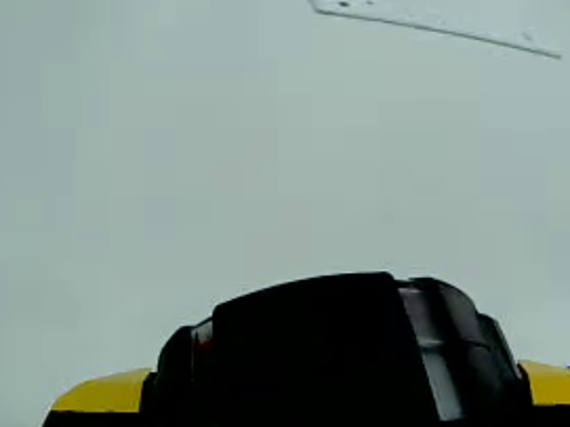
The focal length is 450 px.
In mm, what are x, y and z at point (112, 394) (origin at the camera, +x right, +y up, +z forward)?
(-40, -41, 91)

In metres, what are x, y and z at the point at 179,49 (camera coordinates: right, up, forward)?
(-0.076, 0.111, 0.292)

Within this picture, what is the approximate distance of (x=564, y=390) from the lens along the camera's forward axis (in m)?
0.084

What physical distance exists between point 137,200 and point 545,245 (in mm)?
206

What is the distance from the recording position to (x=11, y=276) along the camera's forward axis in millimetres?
160

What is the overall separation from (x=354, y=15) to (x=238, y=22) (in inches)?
4.46

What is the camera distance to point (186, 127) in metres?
0.236

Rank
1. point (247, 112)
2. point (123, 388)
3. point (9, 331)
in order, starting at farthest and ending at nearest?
point (247, 112)
point (9, 331)
point (123, 388)

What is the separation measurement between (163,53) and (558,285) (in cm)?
28.0

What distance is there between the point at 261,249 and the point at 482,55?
0.998 ft

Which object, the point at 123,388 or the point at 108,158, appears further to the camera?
the point at 108,158

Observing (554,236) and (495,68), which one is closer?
(554,236)

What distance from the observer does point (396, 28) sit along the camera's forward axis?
14.67 inches

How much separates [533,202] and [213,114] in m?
0.191

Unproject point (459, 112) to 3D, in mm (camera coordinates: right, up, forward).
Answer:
(120, 69, 286)

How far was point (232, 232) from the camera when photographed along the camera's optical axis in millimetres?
193

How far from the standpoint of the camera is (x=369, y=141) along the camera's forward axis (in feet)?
0.816

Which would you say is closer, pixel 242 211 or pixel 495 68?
pixel 242 211

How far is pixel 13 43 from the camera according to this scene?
27.6cm

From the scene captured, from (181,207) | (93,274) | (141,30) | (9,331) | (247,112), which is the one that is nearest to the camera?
(9,331)

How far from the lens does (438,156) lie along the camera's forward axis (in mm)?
248

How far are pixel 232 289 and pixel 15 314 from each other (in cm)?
9.0

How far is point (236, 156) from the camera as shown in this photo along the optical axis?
226mm
